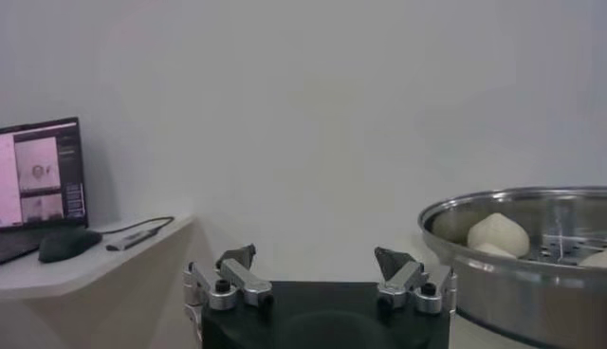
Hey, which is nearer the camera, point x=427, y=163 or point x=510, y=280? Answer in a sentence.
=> Between point x=427, y=163 and point x=510, y=280, the one closer to the camera is point x=510, y=280.
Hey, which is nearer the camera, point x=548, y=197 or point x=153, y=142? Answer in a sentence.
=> Between point x=548, y=197 and point x=153, y=142, the one closer to the camera is point x=548, y=197.
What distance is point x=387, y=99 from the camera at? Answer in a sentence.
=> Point x=387, y=99 appears at a camera distance of 0.660 m.
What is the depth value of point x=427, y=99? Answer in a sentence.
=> The depth at point x=427, y=99 is 0.651 m.
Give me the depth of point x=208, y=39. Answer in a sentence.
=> From the look of it, point x=208, y=39 is 0.694 m from the camera.
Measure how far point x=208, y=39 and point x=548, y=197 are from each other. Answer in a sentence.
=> The distance from point x=208, y=39 to point x=548, y=197 is 0.703 m.
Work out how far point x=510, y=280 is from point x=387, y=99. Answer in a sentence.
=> Measured in 3D, the distance from point x=510, y=280 to point x=387, y=99 is 0.479 m.
